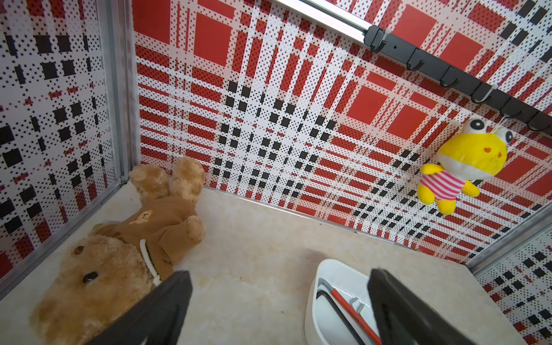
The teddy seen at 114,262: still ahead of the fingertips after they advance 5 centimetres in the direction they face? Yes.
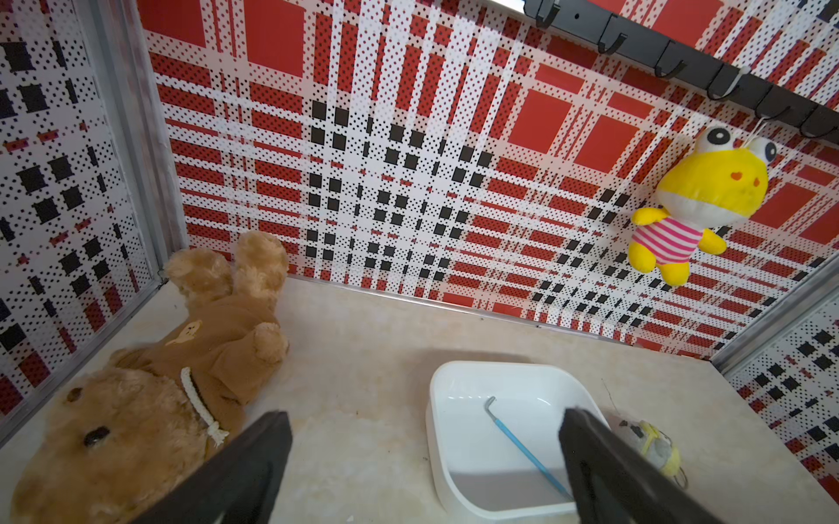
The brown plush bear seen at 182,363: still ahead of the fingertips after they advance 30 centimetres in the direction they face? No.
